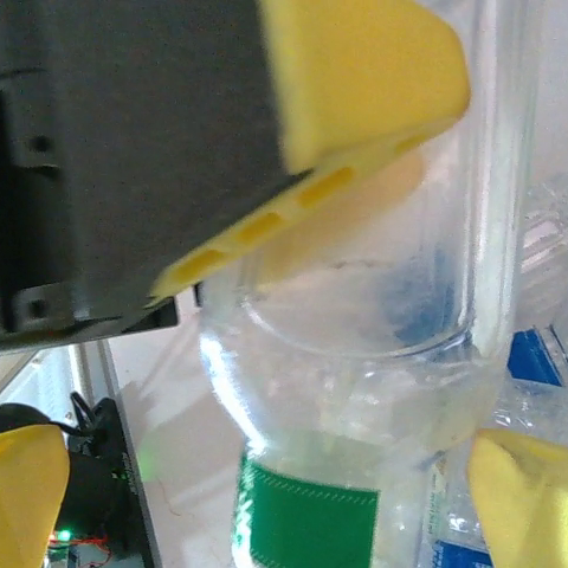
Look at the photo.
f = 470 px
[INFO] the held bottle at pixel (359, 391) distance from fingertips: 24 millimetres.
